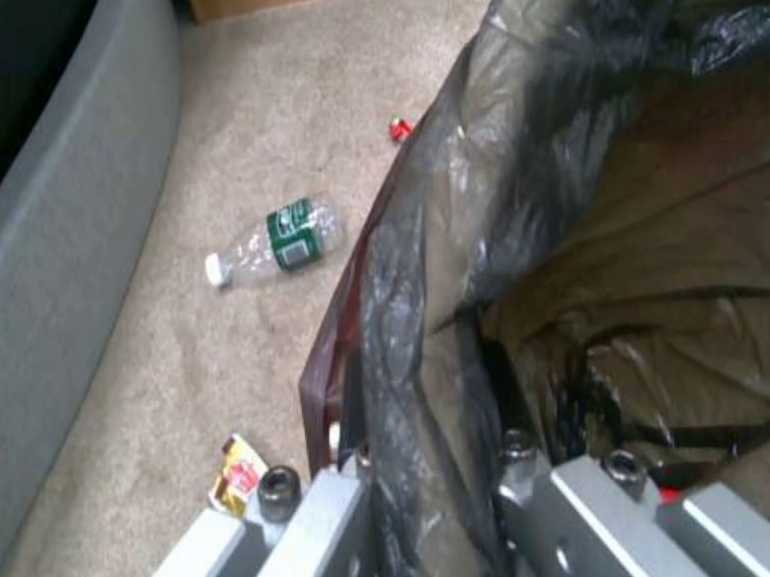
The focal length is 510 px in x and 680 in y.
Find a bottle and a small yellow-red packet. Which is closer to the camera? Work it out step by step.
Bottle: at (302, 232), depth ≈ 67.0 cm
Small yellow-red packet: at (244, 468), depth ≈ 55.8 cm
Compare the depths: 55.8 < 67.0
Closer to the camera: small yellow-red packet
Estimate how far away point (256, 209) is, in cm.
78.6
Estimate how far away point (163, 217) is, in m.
0.815
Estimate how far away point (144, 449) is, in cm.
62.6
